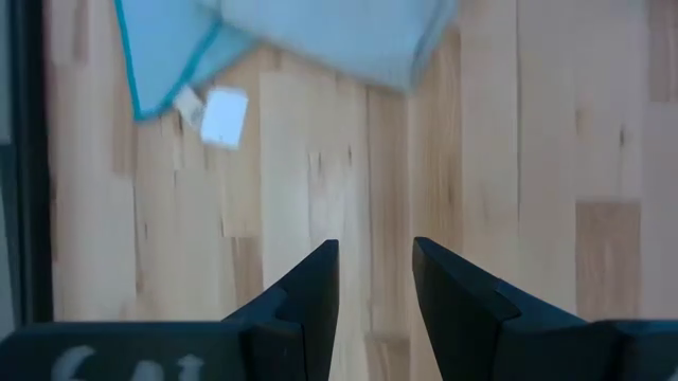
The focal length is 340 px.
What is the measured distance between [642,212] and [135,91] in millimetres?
451

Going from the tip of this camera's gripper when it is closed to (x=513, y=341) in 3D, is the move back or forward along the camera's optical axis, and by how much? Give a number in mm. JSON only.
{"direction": "back", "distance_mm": 56}

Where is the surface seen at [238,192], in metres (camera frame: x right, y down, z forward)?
(-0.095, -0.002, 0.314)

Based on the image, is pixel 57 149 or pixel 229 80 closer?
pixel 229 80

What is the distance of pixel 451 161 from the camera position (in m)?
0.285

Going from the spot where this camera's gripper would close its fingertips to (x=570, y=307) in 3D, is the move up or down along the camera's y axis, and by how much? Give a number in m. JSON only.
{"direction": "down", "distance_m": 0.072}

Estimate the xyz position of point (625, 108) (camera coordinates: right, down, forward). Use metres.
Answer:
(0.220, -0.067, 0.264)

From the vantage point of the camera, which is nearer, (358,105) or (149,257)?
(358,105)

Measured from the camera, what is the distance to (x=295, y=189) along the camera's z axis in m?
0.306

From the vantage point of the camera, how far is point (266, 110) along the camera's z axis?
0.309 meters

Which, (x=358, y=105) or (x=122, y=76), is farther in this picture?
(x=122, y=76)

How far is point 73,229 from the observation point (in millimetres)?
342

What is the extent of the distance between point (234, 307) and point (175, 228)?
9.4 cm

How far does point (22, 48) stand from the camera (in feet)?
1.087

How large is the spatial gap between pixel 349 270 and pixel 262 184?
0.109m

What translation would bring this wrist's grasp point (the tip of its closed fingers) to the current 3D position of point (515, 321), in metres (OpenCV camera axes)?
(0.019, 0.002, -0.052)

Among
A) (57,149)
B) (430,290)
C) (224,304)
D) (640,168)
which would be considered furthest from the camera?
(57,149)

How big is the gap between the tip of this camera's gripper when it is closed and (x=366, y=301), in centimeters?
20.2

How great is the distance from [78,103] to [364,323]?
350mm

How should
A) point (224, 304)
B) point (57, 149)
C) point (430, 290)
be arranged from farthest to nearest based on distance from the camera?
point (57, 149)
point (224, 304)
point (430, 290)

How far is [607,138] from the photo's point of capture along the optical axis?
0.266 meters

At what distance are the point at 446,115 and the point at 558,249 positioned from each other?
14.0cm

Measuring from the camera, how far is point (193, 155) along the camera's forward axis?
1.051 ft

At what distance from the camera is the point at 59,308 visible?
34.5cm

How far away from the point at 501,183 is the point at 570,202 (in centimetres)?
5.5

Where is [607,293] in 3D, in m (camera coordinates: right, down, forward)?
(0.209, 0.079, 0.268)

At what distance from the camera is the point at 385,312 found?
29.5 centimetres
